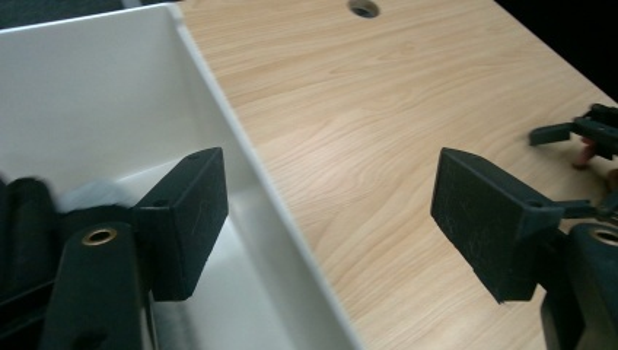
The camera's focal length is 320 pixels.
- How much distance separates the camera from pixel (389, 99)? Report lengths in millimeters. No need to be exact. Reply in plain English.
- Pixel (389, 99) sits 385 millimeters from the camera.
- What's the camera depth reading for pixel (12, 127)? Report lengths in millimeters. No need to be exact. Reply in plain English.
- The depth of pixel (12, 127) is 201 millimeters.
- Tell me which of pixel (92, 251) and pixel (196, 21) sits nearer to the lens. Reply in plain English.
- Of pixel (92, 251) and pixel (196, 21), the camera is closer to pixel (92, 251).
- Quick one: depth of pixel (523, 216)? Report lengths in millimeters. No need to be exact. Reply in plain English.
- Pixel (523, 216) lies at roughly 71 millimeters from the camera.
- Pixel (325, 114) — depth? Report lengths in millimeters. No need to be exact. Reply in plain English.
- The depth at pixel (325, 114) is 354 millimeters.
- How much is the distance from pixel (12, 127) to pixel (523, 216)? Report lengths in millimeters. No need to be exact. Reply in plain English.
- The segment joining pixel (12, 127) and pixel (523, 216) has a length of 275 millimeters.
- For the log: distance between pixel (325, 114) and pixel (306, 197)? Report lengths in millimeters. No need to be exact. Reply in plain English.
- Measured in 3D, the distance from pixel (325, 114) to pixel (306, 197) is 107 millimeters.
- How far from the camera would you say pixel (306, 197) is? Report lengths in millimeters. No need to be exact. Reply in plain English.
- The picture puts pixel (306, 197) at a depth of 300 millimeters.
